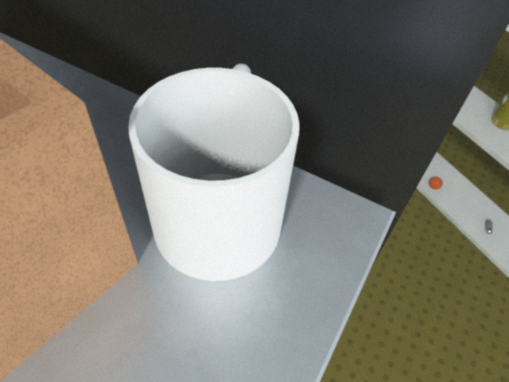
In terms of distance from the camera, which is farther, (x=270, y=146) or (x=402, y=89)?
(x=402, y=89)

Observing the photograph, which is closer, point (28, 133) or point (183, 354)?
point (28, 133)

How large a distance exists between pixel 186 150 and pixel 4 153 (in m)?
0.13

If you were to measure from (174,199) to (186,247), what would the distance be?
4.0cm

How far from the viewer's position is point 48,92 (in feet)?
0.51

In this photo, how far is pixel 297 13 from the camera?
32.0 centimetres

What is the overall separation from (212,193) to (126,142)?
0.487ft

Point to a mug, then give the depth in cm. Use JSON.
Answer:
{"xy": [215, 146], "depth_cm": 26.6}

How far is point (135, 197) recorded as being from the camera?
277mm

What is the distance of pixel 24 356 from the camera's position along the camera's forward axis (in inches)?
8.34

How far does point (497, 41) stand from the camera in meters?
0.27

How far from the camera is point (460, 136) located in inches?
64.69

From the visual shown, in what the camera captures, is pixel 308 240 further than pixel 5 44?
Yes

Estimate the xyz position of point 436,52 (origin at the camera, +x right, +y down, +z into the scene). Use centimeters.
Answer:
(12.0, -9.1, 28.9)

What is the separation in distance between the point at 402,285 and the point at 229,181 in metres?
1.19

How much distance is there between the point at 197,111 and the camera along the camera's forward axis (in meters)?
0.24

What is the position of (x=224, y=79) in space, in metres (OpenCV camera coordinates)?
(-0.016, -0.058, 0.227)

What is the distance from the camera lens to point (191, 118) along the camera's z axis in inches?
9.61
